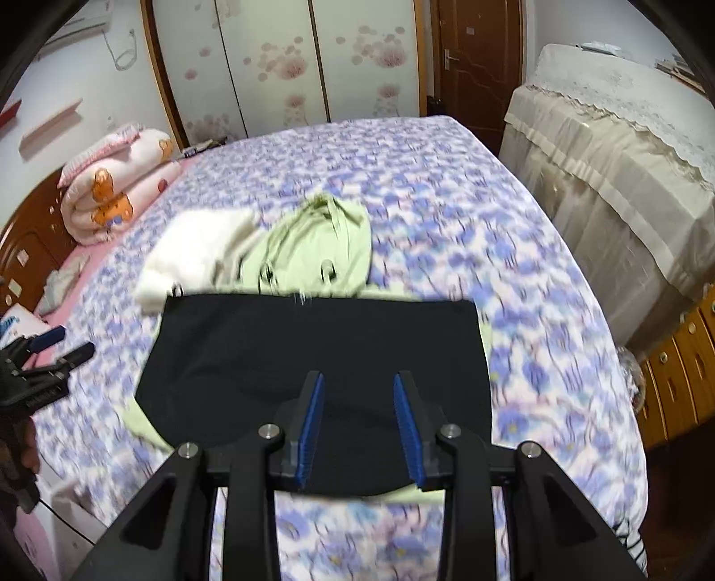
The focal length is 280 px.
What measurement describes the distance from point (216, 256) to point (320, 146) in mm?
795

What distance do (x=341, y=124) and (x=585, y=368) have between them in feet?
4.75

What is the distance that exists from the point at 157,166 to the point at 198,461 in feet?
5.34

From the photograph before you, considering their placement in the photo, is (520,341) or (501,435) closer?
(501,435)

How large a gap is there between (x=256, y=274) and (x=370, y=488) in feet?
1.33

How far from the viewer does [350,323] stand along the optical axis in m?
0.41

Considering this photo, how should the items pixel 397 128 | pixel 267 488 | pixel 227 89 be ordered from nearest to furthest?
pixel 267 488
pixel 397 128
pixel 227 89

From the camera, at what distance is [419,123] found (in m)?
1.09

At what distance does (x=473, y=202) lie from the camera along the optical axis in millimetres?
594

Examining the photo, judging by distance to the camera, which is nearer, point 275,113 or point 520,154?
point 520,154

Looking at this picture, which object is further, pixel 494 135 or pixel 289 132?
pixel 494 135

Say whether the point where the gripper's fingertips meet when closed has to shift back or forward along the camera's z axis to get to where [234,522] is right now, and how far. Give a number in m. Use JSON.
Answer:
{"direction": "back", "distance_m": 0.087}

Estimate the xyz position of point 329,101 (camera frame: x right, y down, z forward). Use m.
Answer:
(-0.217, -1.556, 1.634)

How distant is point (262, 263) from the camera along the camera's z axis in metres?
0.51

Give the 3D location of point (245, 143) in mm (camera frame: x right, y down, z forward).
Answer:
(-645, -934, 1261)

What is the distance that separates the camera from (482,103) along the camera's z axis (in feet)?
6.31

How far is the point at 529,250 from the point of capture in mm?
473

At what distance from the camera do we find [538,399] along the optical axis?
1.012 ft

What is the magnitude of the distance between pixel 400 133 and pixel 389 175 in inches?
18.66

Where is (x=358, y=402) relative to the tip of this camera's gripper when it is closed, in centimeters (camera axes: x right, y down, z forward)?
(-0.1, 8.6, 21.0)

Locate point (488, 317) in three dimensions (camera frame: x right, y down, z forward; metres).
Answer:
(0.207, 0.016, 0.400)

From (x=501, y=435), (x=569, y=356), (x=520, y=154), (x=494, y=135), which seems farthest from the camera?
(x=494, y=135)

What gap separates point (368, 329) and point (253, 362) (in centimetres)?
18.4

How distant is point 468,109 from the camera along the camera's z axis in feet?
6.57

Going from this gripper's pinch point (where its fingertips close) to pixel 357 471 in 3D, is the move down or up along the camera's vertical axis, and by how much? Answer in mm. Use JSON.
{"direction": "down", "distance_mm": 157}

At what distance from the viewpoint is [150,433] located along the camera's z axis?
0.32m

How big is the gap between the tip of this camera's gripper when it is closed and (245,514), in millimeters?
89
